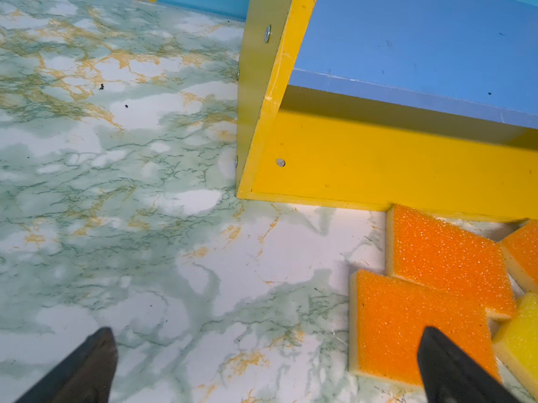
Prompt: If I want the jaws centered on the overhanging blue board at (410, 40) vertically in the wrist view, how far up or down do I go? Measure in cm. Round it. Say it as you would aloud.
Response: six centimetres up

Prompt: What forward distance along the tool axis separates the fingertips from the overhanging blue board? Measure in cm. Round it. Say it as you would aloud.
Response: twenty centimetres

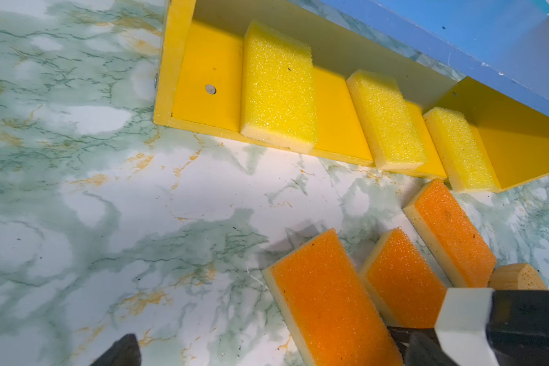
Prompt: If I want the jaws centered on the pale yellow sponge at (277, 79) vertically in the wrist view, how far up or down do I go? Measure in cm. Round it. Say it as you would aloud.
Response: six centimetres up

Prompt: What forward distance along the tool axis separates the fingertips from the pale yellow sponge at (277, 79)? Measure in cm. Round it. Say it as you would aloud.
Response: twenty-one centimetres

